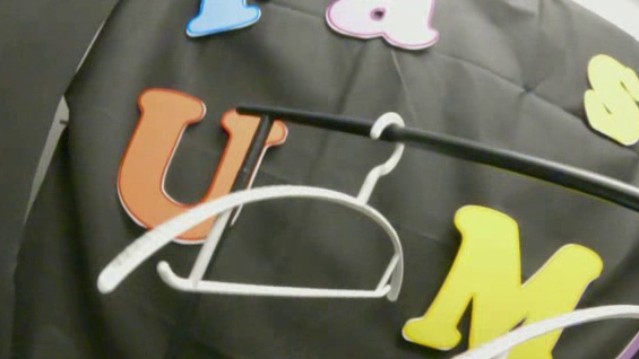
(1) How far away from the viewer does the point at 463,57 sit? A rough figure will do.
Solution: 623 mm
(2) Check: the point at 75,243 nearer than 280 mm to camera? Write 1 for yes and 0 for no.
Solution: 0
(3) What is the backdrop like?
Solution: The backdrop is a dark, slightly creased sheet of material.
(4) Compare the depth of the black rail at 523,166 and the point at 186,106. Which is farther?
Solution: the point at 186,106
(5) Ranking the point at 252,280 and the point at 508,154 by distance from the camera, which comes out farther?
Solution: the point at 252,280
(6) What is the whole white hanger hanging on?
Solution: The black rail
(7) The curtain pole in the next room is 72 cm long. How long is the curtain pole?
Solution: 72 cm
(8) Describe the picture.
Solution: A white hanger hangs from a black rail in front of a dark sheet decorated with colourful letters, with part of another white hanger at the lower right.
